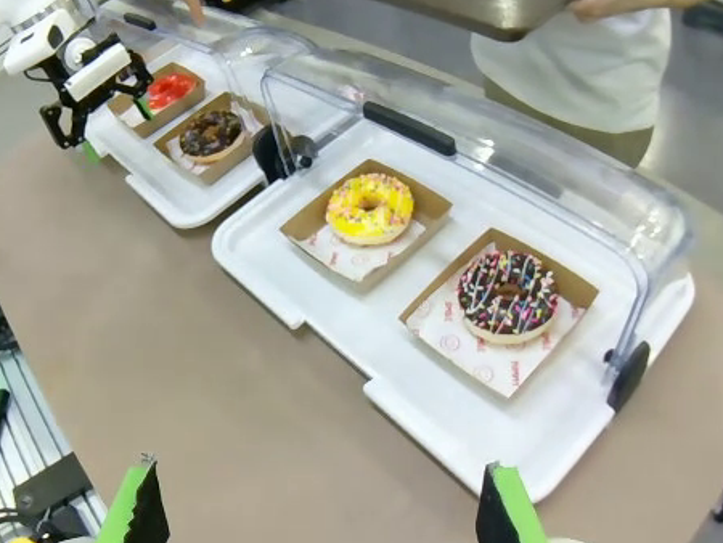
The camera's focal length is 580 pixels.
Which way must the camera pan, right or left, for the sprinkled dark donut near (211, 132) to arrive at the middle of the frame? left
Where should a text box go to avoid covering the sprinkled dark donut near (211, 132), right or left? right
